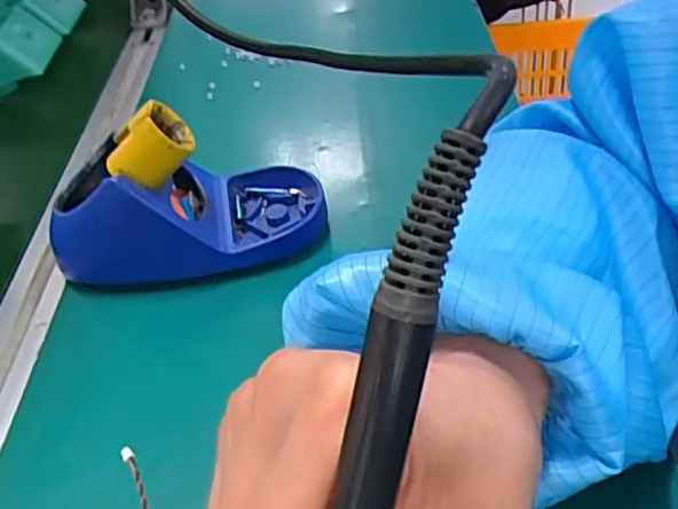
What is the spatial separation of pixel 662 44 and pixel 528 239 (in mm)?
93

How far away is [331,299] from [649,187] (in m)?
0.148

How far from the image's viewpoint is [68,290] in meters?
0.408

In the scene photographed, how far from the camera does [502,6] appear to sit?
128.4 cm

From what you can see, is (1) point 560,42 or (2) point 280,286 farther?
(1) point 560,42

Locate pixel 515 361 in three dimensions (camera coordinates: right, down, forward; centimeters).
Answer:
(5.4, 3.3, 21.1)

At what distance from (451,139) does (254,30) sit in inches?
27.57

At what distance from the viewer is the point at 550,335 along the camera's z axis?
0.632ft

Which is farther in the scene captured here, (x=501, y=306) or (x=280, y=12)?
(x=280, y=12)

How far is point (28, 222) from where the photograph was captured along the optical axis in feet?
1.574

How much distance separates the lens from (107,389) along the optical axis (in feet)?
1.145

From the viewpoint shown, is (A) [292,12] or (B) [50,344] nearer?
(B) [50,344]

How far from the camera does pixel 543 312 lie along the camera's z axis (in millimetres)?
201

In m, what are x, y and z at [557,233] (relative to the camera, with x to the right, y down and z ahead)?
(0.081, -0.008, 0.257)

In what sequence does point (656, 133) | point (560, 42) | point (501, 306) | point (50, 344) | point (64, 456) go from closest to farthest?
point (501, 306), point (656, 133), point (64, 456), point (50, 344), point (560, 42)

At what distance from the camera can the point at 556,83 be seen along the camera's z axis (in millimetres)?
1497

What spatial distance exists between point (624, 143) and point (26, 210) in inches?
15.53

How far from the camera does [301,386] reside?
15.6 cm

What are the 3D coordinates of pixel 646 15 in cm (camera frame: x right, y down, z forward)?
(11.8, -9.2, 26.6)

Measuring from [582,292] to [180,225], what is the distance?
22.8cm

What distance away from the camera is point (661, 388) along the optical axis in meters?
0.282

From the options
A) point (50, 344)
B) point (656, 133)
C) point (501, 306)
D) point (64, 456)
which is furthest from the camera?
point (50, 344)

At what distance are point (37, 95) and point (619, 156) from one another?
0.518 meters
